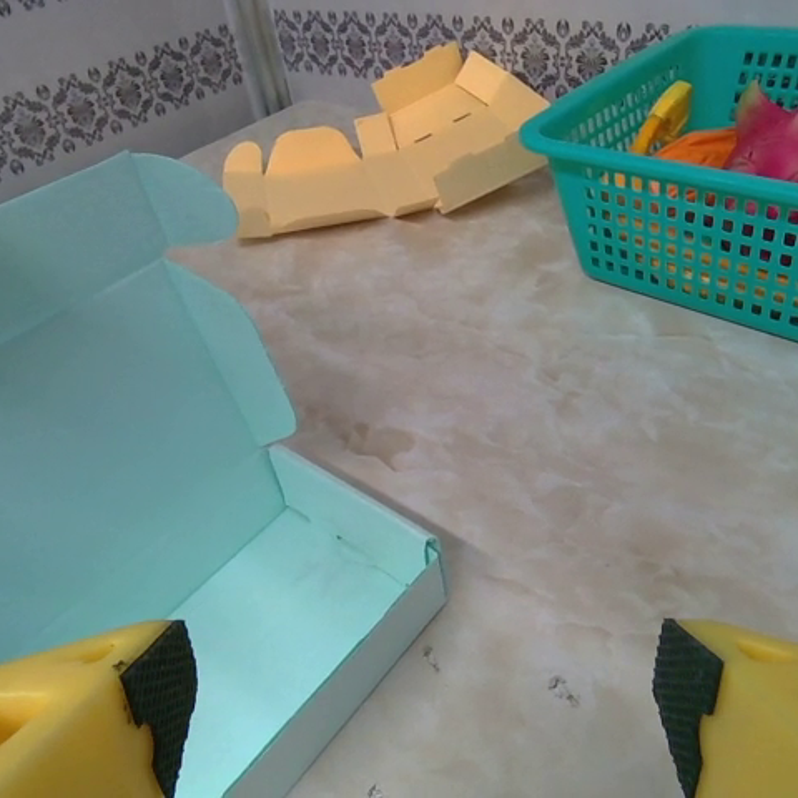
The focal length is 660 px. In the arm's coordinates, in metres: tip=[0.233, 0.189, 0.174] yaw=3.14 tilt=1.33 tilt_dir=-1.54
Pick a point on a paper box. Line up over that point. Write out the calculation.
Paper box: at (95, 481)
Spot straight below the gripper: below the image
Offset right in the image ≈ -0.134 m
Offset up in the image ≈ 0.124 m
Image right, in the arm's axes = (cos(yaw), sin(yaw)) = (cos(3.14), sin(3.14)) = (-1.000, 0.002)
Image up, in the arm's axes = (-sin(yaw), cos(yaw)) = (-0.002, -1.000)
Move = offset right * image right + offset up * image up = -0.134 * (-1.000, 0.002) + 0.124 * (-0.002, -1.000) = (0.134, -0.124) m
Target = tip + move = (0.233, 0.189) + (0.134, -0.124) = (0.367, 0.065) m
Length of the move = sqrt(0.134^2 + (-0.124)^2) = 0.183 m
Lined up to begin with (within 0.02 m)? 0.183 >= 0.02, so no
